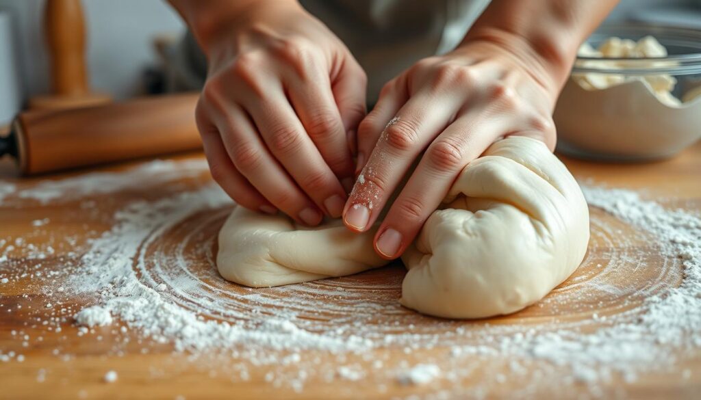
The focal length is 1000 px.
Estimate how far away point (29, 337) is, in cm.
60.2
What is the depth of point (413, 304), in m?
0.613
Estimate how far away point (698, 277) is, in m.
0.646
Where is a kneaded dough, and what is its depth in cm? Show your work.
Pixel: (452, 249)
Edge pixels: (220, 265), (587, 221)
Size in the image = sqrt((587 - 220)^2 + (265 - 221)^2) = 370 px
True size: about 23.0 cm
Depth = focal length * true size / size in the image = 1000 * 23.0 / 370 = 62.2 cm
